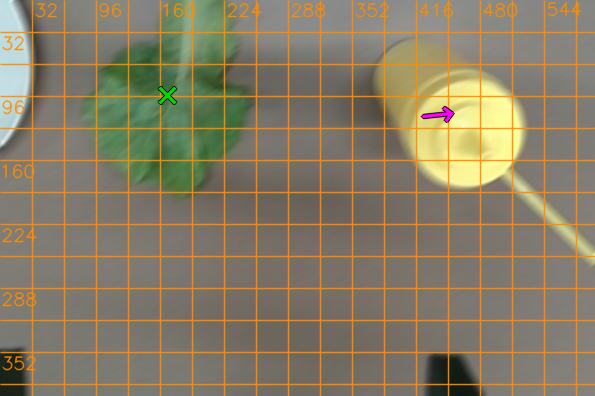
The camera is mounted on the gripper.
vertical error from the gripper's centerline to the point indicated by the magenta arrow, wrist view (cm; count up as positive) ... 4
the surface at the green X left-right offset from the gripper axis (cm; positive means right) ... -7
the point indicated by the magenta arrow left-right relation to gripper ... right
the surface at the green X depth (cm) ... 51
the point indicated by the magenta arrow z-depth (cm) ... 36
